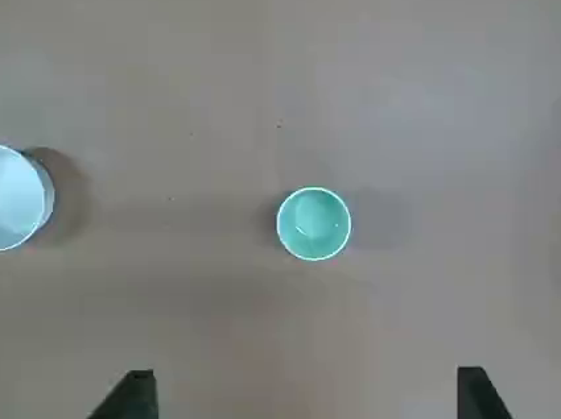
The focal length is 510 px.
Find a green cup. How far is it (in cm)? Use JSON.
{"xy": [313, 218], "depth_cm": 59.2}
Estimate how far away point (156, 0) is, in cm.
59.1
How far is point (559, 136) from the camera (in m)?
0.61
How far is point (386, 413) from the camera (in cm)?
63.2
